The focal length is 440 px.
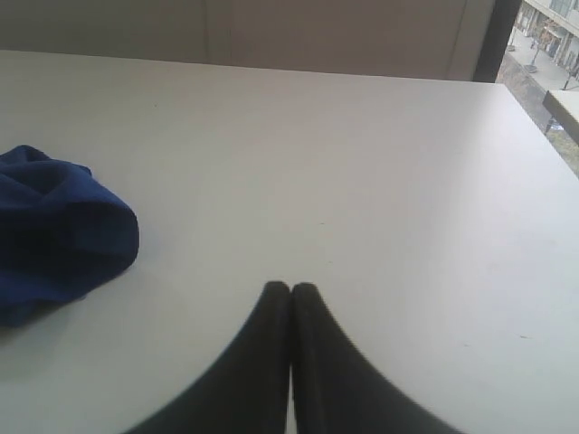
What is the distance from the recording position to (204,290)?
0.329m

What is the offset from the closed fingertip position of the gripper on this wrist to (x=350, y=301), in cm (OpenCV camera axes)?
(4.6, 4.4, 20.6)

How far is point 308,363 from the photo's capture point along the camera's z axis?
0.261 ft

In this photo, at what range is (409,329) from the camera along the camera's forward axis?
0.308 meters

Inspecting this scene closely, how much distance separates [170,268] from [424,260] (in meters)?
0.204

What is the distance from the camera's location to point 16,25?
0.831 metres

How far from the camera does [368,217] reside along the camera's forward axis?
16.13 inches

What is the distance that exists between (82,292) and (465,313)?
27.3cm

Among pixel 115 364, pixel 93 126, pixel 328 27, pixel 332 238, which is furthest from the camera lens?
pixel 328 27

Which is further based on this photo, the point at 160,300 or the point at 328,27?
the point at 328,27

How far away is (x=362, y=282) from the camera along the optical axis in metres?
0.342

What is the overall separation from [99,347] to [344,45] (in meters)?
0.860

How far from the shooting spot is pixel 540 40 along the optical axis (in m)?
2.594

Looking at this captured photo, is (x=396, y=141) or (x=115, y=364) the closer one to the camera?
(x=115, y=364)

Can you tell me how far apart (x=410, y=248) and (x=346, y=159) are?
5.86 inches

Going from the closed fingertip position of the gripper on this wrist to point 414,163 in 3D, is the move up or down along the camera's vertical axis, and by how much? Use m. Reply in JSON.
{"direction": "up", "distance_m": 0.071}

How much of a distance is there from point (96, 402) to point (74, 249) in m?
0.119

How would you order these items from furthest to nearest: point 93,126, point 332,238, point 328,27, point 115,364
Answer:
point 328,27, point 93,126, point 332,238, point 115,364

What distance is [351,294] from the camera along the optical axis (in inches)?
13.06

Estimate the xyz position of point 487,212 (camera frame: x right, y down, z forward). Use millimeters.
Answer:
(188, 13, 424)

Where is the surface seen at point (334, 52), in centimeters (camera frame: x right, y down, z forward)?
(10.2, -32.3, 99.2)

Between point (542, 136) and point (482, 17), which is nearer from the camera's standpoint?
point (542, 136)

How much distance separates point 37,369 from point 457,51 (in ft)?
3.531

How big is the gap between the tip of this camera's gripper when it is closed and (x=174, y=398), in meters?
0.177

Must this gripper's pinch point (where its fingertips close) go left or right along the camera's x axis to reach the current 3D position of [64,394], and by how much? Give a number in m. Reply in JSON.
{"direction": "left", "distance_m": 0.129}

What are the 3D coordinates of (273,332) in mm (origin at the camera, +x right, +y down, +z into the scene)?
(-3, 27, 89)

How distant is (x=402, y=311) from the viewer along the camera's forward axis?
32.1 centimetres
